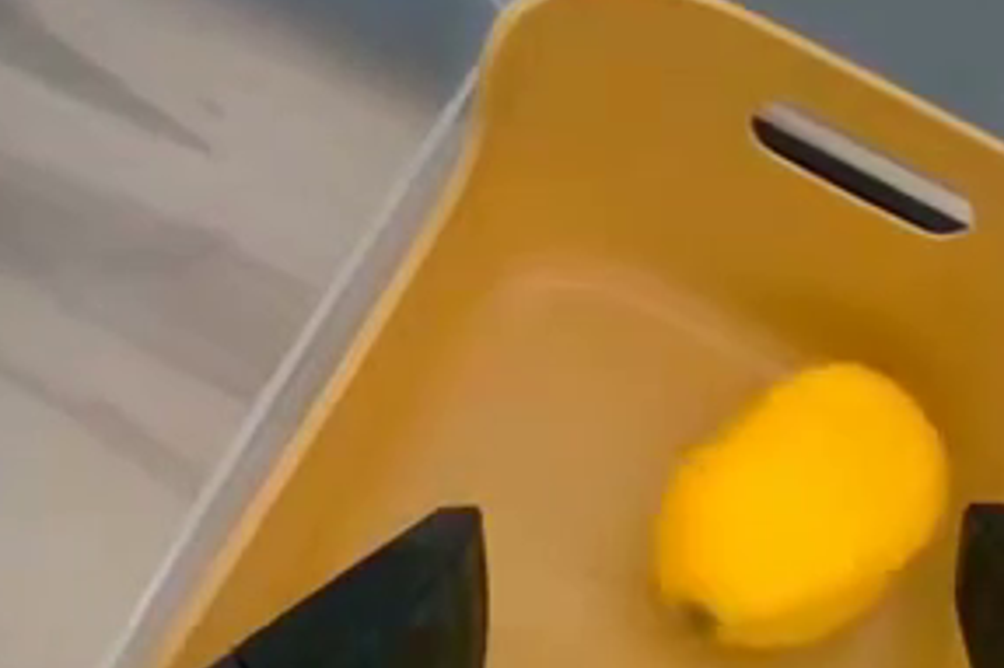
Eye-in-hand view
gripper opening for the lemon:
42 millimeters.
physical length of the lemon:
60 millimeters.
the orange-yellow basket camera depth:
231 millimeters.
